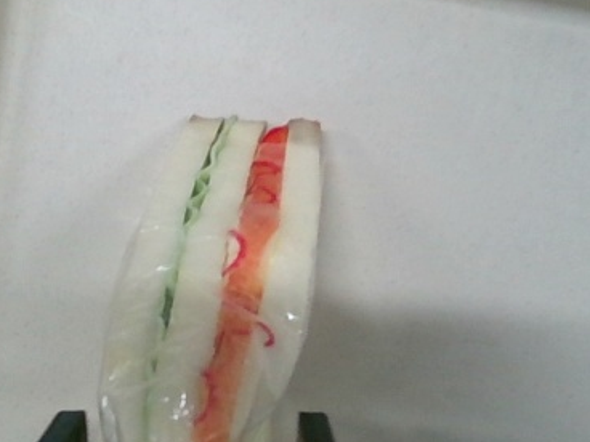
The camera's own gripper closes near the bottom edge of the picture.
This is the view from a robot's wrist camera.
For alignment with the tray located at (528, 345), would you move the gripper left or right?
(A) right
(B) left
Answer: (A)
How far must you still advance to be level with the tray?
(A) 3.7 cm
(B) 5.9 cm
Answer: (B)
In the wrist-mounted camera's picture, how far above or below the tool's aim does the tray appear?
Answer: up by 0.5 cm
